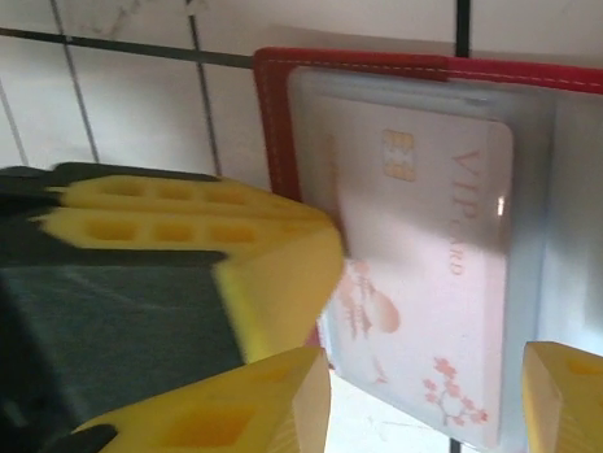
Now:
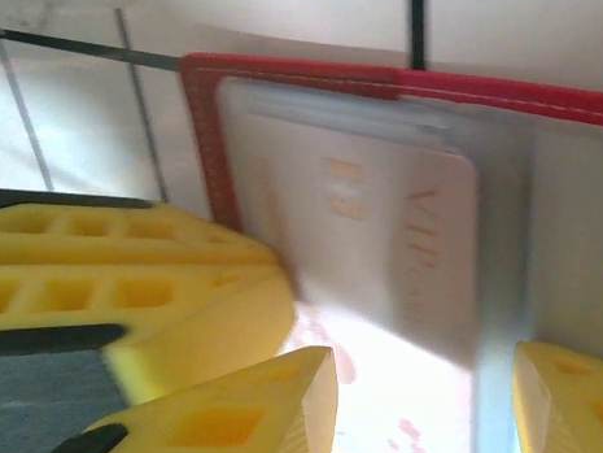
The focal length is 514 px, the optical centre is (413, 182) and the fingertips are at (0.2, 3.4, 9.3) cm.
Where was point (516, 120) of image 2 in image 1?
[545, 93]
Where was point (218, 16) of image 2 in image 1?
[289, 18]
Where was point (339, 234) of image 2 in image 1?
[392, 193]
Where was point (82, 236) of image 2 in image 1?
[171, 200]
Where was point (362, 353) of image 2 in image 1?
[405, 300]
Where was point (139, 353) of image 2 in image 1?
[237, 273]
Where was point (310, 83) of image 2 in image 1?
[372, 70]
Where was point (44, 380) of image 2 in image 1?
[170, 288]
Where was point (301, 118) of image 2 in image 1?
[364, 98]
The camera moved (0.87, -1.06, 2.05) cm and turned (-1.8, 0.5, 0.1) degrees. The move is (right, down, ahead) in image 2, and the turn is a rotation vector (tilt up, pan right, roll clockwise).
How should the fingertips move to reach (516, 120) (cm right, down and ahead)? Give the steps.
In image 1: (545, 93)
Lens distortion: small
With the camera's turn undone = (545, 93) rotated by (1.8, -0.5, -0.1) degrees = (541, 76)
Disparity in y = 76 - 120 = -44 px
Pixels from centre = 76 - 182 = -106 px
Depth = (focal length * move down - pixels from centre * move ahead) / disparity = (514 * (-1.06) - (-106) * 2.05) / (-44) = (-544.84 - (-217.3)) / (-44) = -327.54 / (-44) = 7.4 cm
Right of the camera = (x - centre x) * depth / focal length = (516 - 413) * 7.4 / 514 = 1.5 cm
Down from the camera = (y - centre y) * depth / focal length = (120 - 182) * 7.4 / 514 = -0.9 cm
Offset = (right, down, depth) - fingertips = (1.5, -0.9, 7.4) - (0.2, 3.4, 9.3) = (1.3, -4.3, -1.9) cm
Between the fingers? no
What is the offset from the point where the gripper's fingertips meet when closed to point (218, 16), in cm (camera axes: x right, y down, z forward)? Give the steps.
In image 1: (289, 18)
Lens distortion: small
With the camera's turn undone = (289, 18) rotated by (1.8, -0.5, -0.1) degrees = (283, 0)
Disparity in x = 283 - 218 = 65 px
Pixels from centre = 283 - 413 = -130 px
Depth = (focal length * move right - pixels from centre * move ahead) / disparity = (514 * 0.87 - (-130) * 2.05) / 65 = (447.18 - (-266.5)) / 65 = 713.68 / 65 = 11.0 cm
Right of the camera = (x - centre x) * depth / focal length = (218 - 413) * 11.0 / 514 = -4.2 cm
Down from the camera = (y - centre y) * depth / focal length = (16 - 182) * 11.0 / 514 = -3.6 cm
Offset = (right, down, depth) - fingertips = (-4.2, -3.6, 11.0) - (0.2, 3.4, 9.3) = (-4.4, -7.0, 1.7) cm
Between the fingers? no
